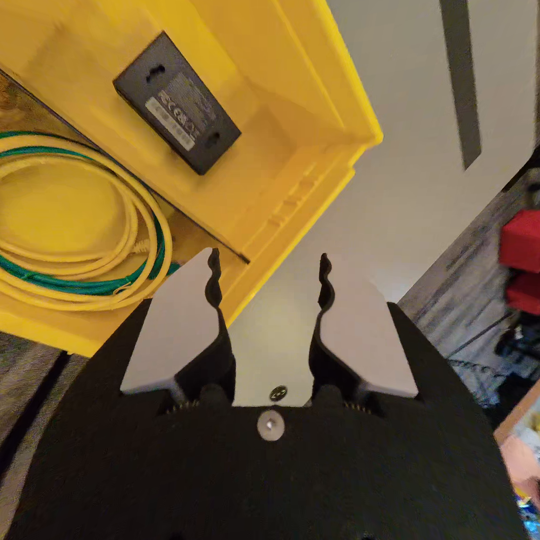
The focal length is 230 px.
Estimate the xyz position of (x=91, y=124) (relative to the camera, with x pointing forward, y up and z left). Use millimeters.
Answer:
(179, 115, 141)

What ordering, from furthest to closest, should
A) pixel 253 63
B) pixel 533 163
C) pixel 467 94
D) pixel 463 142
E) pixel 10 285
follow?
1. pixel 533 163
2. pixel 463 142
3. pixel 467 94
4. pixel 253 63
5. pixel 10 285

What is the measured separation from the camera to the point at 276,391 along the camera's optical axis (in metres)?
0.381

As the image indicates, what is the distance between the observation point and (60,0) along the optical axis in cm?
15.4

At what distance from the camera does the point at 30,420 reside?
46.2cm

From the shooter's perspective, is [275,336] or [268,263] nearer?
[268,263]

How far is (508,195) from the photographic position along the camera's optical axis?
69.77 inches

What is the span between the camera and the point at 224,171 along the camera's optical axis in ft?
0.759

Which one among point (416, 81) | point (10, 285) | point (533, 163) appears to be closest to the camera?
point (10, 285)

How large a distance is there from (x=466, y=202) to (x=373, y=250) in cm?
23.0

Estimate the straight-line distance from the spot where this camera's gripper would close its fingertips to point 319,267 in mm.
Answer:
198

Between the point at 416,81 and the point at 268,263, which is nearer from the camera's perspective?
the point at 268,263

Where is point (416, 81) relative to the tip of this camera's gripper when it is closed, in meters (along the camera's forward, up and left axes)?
(0.148, 0.232, -0.188)

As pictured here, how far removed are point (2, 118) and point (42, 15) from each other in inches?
2.98

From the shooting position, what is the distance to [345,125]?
7.17 inches

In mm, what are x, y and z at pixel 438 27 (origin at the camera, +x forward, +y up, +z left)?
(278, 297, -207)

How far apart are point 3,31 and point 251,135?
178mm

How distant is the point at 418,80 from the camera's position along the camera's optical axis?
0.958ft

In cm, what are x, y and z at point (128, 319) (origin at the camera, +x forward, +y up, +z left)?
(7.9, -1.7, 4.9)

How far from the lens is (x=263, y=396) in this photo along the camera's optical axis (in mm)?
371

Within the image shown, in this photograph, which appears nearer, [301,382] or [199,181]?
[199,181]

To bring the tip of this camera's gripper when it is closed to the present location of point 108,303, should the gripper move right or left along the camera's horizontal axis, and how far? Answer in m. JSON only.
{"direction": "left", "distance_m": 0.141}

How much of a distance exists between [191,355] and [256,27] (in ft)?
0.730

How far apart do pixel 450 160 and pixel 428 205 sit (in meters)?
0.074

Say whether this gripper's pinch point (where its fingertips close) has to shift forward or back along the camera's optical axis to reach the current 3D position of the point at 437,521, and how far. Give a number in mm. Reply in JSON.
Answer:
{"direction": "back", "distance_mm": 105}

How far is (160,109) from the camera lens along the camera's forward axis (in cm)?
17.4

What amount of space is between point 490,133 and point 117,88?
541 mm
